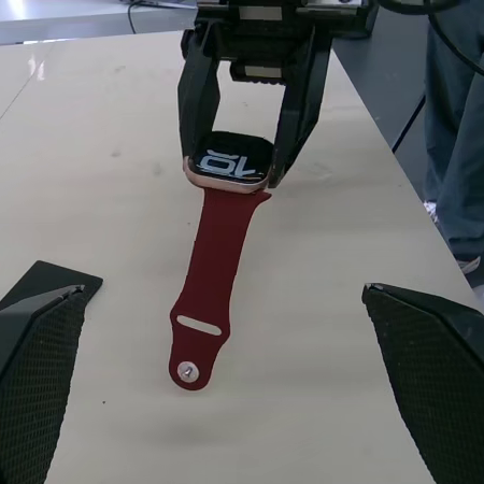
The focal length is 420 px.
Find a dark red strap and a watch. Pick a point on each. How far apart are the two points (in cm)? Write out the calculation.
Dark red strap: at (202, 301), depth ~ 19.2 cm
Watch: at (229, 164), depth ~ 18.7 cm
Gap in the image plane ~ 6.2 cm
Depth gap = 19.2 - 18.7 = 0.5 cm
Straight-line distance = sqrt(gap in the image plane**2 + depth gap**2) = sqrt(6.2**2 + 0.5**2) = 6.2 cm
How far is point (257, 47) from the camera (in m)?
0.206
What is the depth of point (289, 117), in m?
0.174
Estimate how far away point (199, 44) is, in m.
0.198
